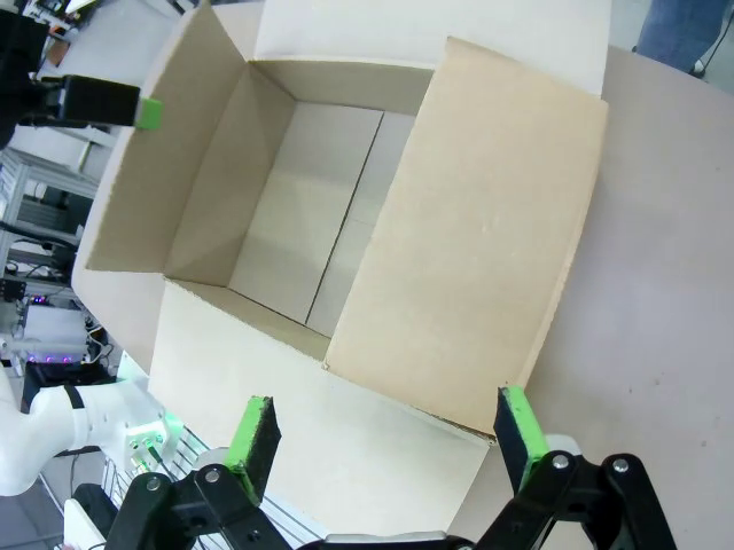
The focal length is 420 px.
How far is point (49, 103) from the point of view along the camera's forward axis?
19.2 centimetres

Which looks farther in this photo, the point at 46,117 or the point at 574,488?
the point at 46,117

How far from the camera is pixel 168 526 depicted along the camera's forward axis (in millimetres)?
81

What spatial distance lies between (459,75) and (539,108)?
57 mm

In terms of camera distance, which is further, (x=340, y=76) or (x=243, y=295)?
(x=243, y=295)

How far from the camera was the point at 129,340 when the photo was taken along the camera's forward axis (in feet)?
1.86

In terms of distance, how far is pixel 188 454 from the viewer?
675 mm

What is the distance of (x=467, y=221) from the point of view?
0.25 m

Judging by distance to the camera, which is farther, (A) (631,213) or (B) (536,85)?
(A) (631,213)

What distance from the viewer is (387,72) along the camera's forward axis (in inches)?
12.92

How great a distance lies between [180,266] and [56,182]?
1881 millimetres

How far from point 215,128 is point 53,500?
10.864ft

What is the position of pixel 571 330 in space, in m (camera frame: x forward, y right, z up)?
(0.329, 0.171, -0.040)

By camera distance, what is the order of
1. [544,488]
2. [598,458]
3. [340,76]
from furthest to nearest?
[340,76] → [598,458] → [544,488]

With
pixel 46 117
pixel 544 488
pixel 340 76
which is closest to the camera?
pixel 544 488

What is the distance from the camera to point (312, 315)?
42.8cm

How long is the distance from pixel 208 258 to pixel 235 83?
0.631 feet

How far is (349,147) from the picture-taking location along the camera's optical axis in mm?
433

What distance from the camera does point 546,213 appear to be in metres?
0.24

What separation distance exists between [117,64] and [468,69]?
11.278ft

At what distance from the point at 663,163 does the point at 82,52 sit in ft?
15.75

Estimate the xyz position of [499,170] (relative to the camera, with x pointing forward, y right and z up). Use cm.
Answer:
(24.5, 7.9, 7.1)

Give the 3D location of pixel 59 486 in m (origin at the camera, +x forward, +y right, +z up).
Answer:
(2.168, -2.300, -1.488)
